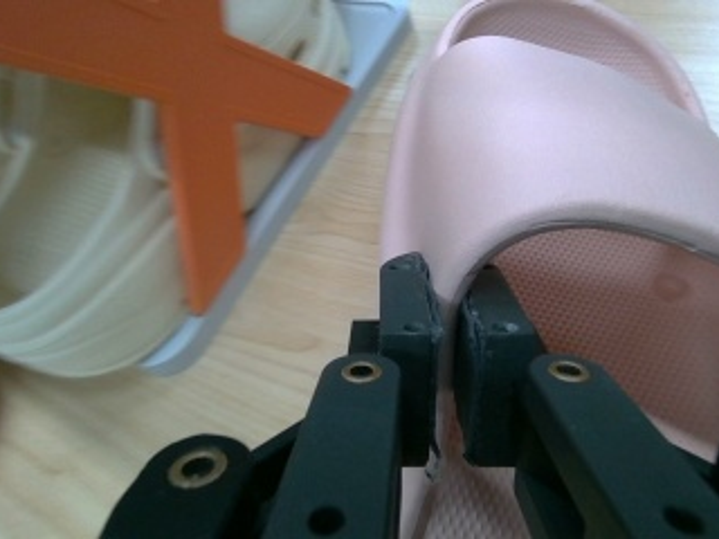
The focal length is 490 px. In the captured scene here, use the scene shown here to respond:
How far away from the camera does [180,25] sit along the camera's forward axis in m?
0.17

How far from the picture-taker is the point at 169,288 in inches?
8.30

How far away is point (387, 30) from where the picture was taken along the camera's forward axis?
0.29m

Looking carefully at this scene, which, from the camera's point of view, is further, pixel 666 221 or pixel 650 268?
pixel 650 268

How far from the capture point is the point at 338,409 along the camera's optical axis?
0.06 meters

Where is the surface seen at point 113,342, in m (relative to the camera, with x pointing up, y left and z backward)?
(-0.029, 0.098, -0.204)

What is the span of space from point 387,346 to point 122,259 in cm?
15.3

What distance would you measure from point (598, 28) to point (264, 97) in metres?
0.14

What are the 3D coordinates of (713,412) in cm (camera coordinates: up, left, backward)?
(-3.7, -9.1, -11.9)

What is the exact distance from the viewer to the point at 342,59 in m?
0.27

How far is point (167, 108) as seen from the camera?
0.18 m

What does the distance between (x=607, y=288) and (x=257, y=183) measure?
0.533ft

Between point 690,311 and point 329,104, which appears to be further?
point 329,104

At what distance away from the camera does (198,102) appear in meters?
0.19

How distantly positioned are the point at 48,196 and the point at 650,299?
252mm

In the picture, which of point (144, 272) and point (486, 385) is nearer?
point (486, 385)

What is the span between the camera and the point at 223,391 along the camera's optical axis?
21.5 cm
